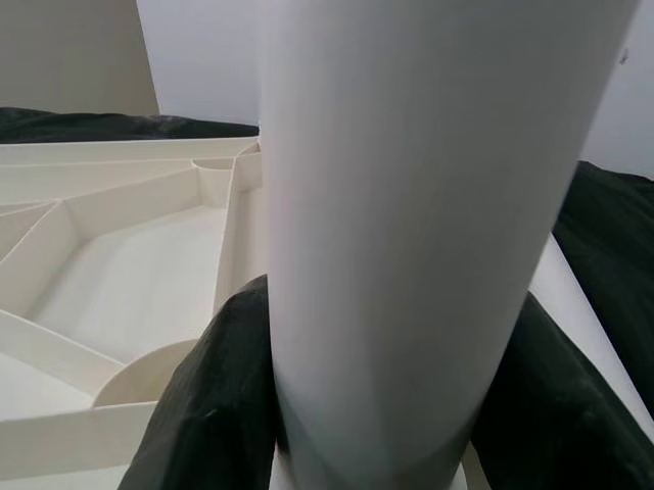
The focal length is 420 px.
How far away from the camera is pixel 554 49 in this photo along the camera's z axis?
44 mm

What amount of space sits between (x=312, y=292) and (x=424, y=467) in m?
0.034

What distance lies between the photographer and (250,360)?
6.1 centimetres

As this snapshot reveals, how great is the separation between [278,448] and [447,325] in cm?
3.7

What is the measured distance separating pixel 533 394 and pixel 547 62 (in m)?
0.044

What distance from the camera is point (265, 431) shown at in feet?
0.206

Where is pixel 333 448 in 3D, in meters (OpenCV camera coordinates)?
(0.001, 0.031, 0.060)

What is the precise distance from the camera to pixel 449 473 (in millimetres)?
68

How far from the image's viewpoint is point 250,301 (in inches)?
2.80

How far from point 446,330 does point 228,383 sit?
0.100 ft

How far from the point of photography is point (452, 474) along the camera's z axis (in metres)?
0.069

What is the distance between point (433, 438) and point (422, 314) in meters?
0.022

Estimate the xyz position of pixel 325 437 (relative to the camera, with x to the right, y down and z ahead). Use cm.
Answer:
(0.0, 2.9, 6.0)

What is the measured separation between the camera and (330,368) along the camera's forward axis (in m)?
0.055

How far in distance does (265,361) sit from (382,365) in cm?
1.9

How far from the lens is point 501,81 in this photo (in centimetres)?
4.5

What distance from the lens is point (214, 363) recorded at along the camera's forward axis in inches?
2.37

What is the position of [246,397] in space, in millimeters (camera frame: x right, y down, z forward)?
(-11, 22, 57)
